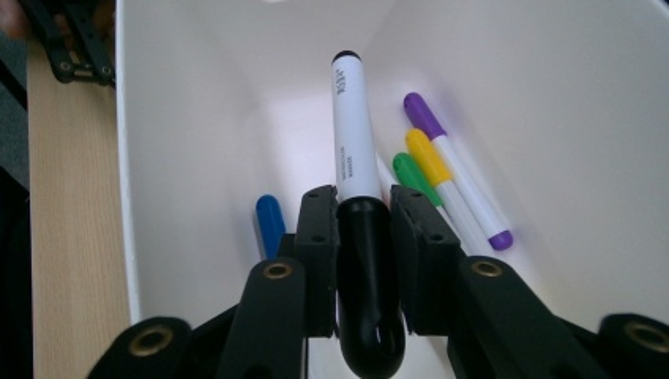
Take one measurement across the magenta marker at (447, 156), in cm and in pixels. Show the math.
Actual span ≈ 12.9 cm
Opposite edges: (407, 95), (506, 247)
Apparent span = √((506 - 407)² + (247 - 95)²) = 181 px
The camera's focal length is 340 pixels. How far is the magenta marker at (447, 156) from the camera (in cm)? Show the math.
Depth = focal length · actual span / apparent span = 340 · 12.9 / 181 = 24.2 cm
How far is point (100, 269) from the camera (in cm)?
21.9
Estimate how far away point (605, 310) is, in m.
0.179
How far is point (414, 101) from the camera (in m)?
0.259
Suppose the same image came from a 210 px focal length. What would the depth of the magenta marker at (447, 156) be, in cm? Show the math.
Depth = focal length · actual span / apparent span = 210 · 12.9 / 181 = 15.0 cm
